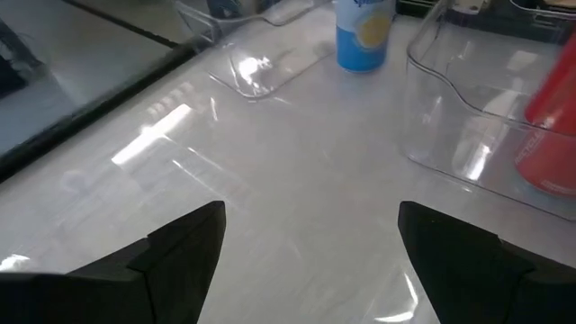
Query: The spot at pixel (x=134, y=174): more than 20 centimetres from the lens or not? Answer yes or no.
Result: Yes
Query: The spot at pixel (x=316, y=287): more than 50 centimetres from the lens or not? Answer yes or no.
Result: No
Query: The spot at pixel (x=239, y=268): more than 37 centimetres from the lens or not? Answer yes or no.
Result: No
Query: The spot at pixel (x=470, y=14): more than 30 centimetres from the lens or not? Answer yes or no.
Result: Yes
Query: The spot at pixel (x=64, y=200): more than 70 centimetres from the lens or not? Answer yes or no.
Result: No
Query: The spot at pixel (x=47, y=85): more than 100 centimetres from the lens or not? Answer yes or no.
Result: Yes
